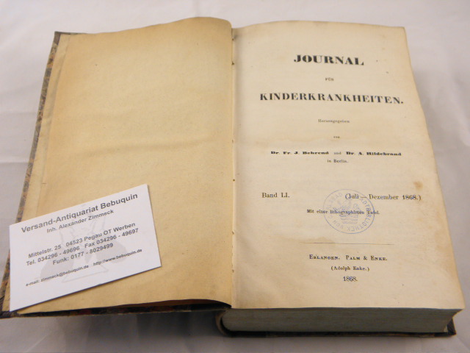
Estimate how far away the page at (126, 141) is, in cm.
36.8
